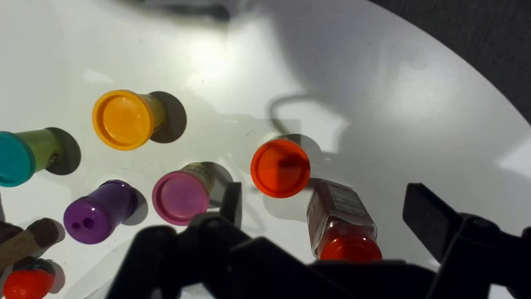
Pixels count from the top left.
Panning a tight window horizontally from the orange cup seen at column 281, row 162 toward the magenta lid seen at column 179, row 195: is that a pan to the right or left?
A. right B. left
B
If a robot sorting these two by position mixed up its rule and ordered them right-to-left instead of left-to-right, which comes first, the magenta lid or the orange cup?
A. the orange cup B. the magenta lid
A
